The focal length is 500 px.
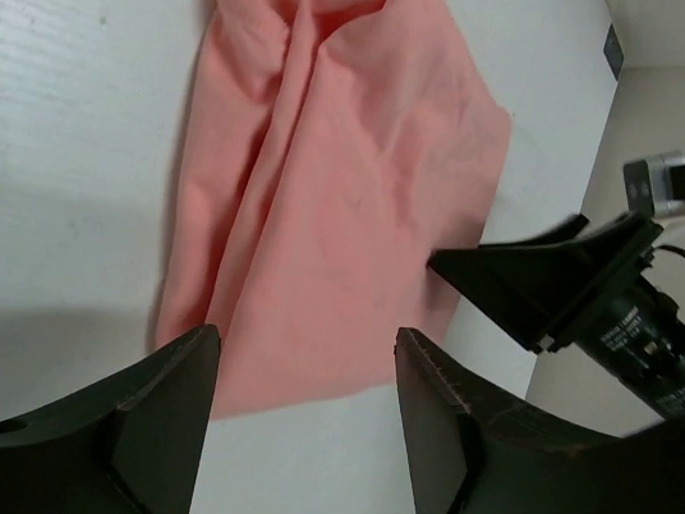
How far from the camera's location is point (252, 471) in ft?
0.959

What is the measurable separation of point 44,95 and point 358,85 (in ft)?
0.460

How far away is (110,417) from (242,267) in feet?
0.471

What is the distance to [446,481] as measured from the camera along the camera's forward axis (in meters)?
0.085

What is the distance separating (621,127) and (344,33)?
0.637 meters

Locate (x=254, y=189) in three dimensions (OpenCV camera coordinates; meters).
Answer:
(-0.038, -0.029, 0.218)

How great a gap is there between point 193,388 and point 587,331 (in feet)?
0.886

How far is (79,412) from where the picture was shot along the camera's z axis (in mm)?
80

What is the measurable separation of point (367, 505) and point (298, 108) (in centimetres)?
34.8

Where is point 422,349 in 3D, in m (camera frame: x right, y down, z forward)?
(0.019, 0.022, 0.120)

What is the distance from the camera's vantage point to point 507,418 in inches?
3.14

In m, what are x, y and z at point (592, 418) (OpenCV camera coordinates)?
(0.353, 0.228, 0.707)

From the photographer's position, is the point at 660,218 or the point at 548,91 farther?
the point at 548,91

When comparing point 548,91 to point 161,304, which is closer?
point 161,304

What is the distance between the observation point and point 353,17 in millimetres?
234

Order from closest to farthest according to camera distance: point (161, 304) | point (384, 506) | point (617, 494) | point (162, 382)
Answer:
point (617, 494), point (162, 382), point (161, 304), point (384, 506)

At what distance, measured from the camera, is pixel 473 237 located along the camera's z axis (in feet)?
1.160

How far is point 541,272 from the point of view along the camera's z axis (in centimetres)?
31.5

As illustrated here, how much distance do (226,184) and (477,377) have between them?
14.9 centimetres

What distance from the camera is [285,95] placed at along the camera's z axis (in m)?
0.217

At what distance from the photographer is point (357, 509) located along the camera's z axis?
412mm

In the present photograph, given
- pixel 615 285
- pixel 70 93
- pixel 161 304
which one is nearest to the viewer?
pixel 70 93

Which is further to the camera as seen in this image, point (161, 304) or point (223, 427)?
point (223, 427)
